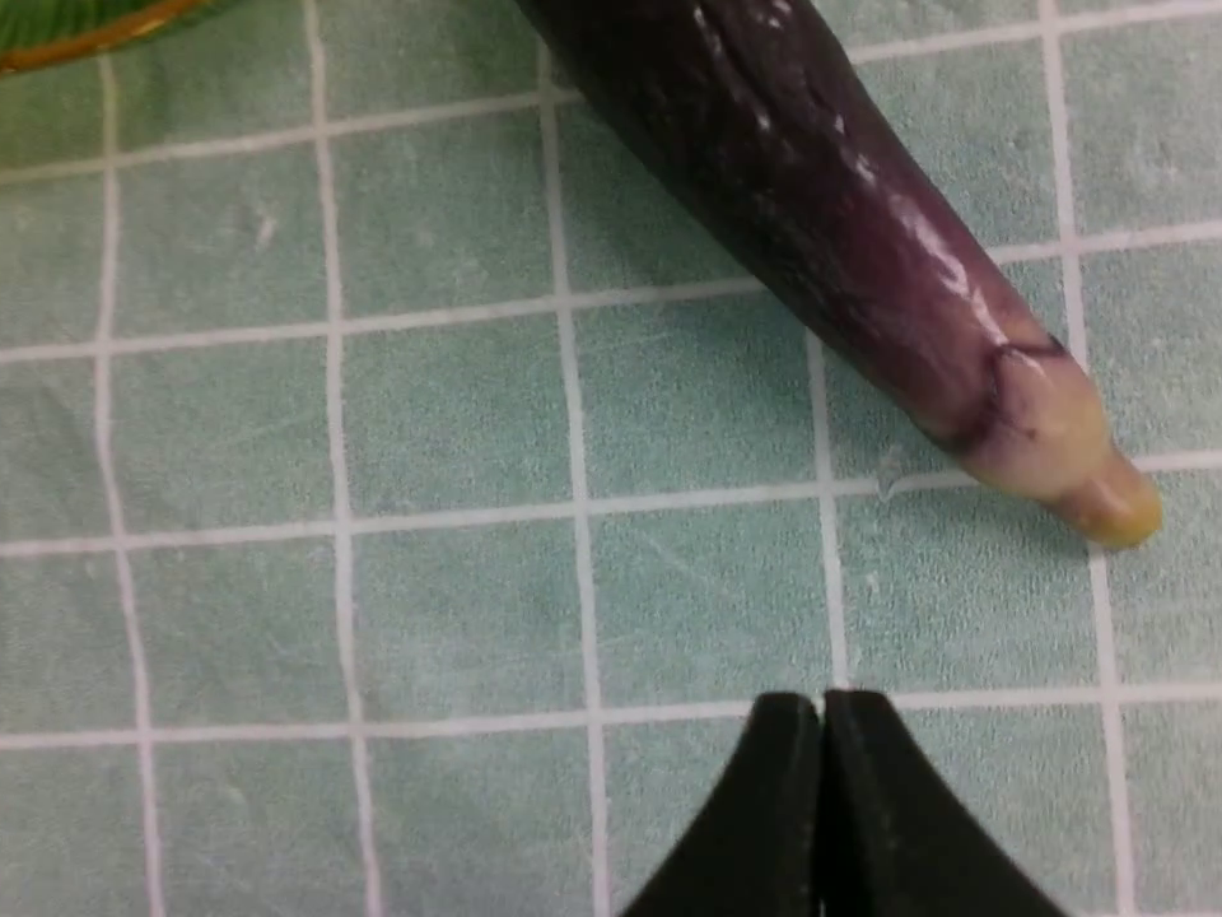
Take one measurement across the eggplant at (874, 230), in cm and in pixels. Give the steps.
True size ≈ 3.2 cm
Opposite edges: (788, 308), (931, 180)
Size in pixels = √((931 - 788)² + (308 - 180)²) = 192 px
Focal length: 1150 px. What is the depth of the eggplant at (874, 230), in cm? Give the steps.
Distance = focal length · true size / size in pixels = 1150 · 3.2 / 192 = 19.2 cm
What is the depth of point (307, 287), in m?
0.237
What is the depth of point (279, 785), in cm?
23.7
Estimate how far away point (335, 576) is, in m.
0.234
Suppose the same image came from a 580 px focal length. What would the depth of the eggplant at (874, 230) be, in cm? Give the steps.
Distance = focal length · true size / size in pixels = 580 · 3.2 / 192 = 9.7 cm
